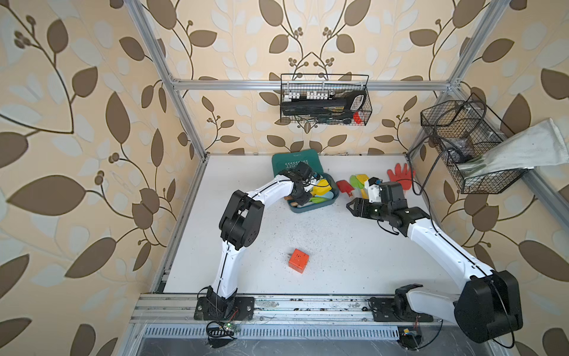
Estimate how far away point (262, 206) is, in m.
0.562
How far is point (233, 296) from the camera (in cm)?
66.5
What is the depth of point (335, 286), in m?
0.812
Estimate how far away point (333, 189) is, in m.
1.059
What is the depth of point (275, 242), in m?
0.917
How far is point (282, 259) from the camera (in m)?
0.868
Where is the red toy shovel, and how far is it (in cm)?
(343, 185), 109.5 cm
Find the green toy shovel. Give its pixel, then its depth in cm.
(353, 178), 112.1 cm
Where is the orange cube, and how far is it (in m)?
(298, 261), 0.809 m
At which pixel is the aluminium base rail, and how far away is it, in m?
(317, 309), 0.765 m
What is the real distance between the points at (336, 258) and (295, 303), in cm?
22.7
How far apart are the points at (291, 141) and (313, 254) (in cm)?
60.7
